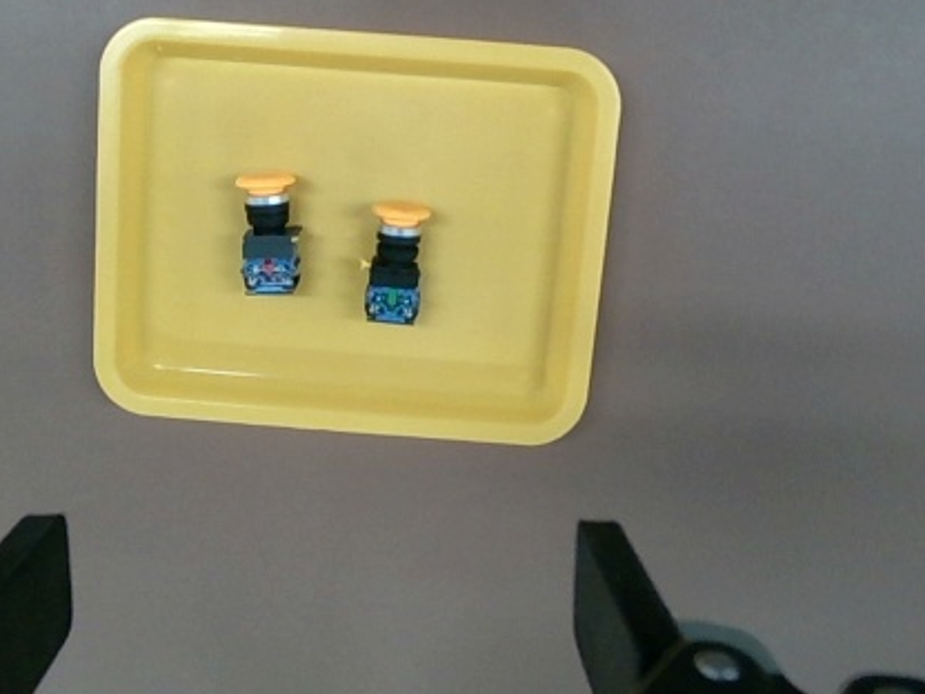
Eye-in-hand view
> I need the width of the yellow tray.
~13.2 inches
